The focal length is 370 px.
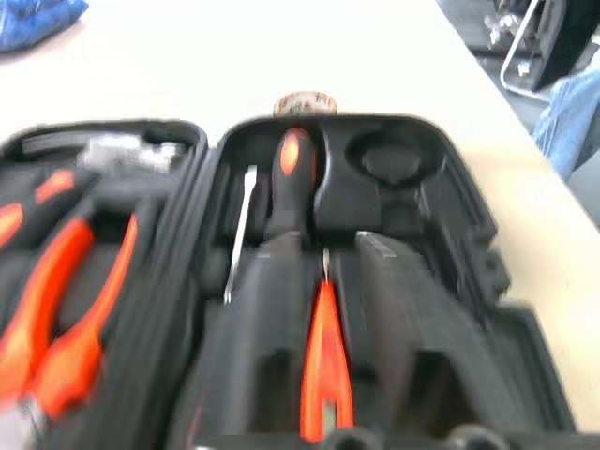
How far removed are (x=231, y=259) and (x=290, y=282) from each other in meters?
0.116

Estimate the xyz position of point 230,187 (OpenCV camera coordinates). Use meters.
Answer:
(-0.041, -0.023, 0.219)

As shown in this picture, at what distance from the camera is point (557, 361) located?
160 mm

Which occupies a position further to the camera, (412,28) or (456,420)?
(412,28)

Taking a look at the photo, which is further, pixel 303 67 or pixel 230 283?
pixel 303 67

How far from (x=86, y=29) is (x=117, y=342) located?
0.489 meters

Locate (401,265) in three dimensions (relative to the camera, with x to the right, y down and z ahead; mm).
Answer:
(21, 8, 76)

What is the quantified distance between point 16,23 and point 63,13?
7.7cm

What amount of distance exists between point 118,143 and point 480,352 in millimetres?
252

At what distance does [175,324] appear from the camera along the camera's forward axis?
15.0 centimetres

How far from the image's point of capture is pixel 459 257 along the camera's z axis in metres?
0.168

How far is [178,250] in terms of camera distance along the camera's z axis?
17.4 centimetres

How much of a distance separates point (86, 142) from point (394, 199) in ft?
0.680

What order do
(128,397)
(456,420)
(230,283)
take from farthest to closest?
(230,283) → (128,397) → (456,420)

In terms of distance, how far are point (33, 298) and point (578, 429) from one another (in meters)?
0.230

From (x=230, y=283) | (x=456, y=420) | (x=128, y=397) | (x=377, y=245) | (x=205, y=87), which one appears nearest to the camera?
(x=456, y=420)

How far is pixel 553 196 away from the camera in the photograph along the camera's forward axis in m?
0.227

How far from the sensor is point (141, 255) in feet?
0.574

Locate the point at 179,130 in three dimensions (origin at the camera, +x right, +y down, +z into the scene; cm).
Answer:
(-8.1, -6.5, 25.0)

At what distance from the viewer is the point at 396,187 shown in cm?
21.4

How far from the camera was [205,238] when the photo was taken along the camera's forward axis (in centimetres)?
18.4

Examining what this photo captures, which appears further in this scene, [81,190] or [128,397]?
[81,190]

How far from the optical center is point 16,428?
0.422ft
